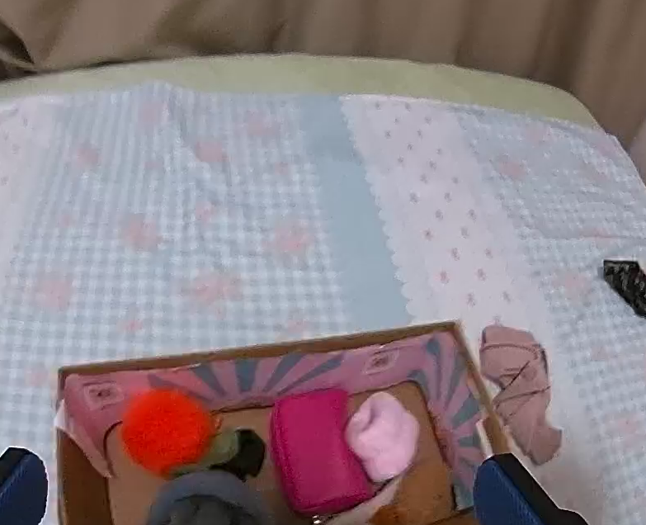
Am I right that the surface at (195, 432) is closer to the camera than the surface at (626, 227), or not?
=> Yes
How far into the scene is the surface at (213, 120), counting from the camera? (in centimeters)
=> 68.2 centimeters
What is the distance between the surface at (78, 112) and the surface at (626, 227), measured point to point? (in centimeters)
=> 85.4 centimeters
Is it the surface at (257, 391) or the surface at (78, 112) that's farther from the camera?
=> The surface at (78, 112)
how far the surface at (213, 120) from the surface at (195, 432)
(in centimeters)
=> 46.5 centimeters
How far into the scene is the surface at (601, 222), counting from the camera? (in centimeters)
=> 70.1 centimeters
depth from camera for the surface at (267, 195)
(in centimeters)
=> 60.9 centimeters
